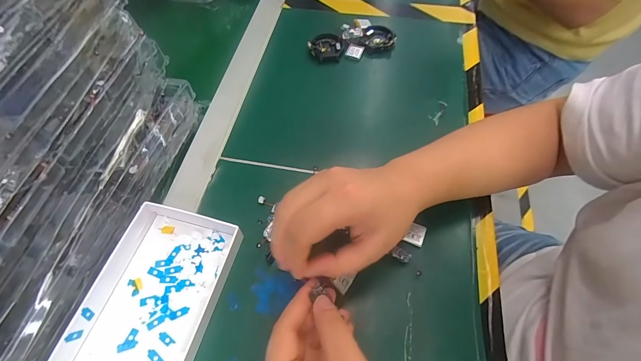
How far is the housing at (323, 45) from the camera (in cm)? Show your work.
Edges: (307, 44), (343, 44)
Real size ≈ 5.2 cm
Size in pixels = 343 - 307 = 36 px
Focal length ≈ 320 px
Depth = focal length · real size / size in pixels = 320 · 5.2 / 36 = 46.2 cm
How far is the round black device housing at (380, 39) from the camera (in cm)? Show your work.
Edges: (360, 38), (396, 38)
Real size ≈ 5.2 cm
Size in pixels = 396 - 360 = 36 px
Depth = focal length · real size / size in pixels = 320 · 5.2 / 36 = 46.2 cm
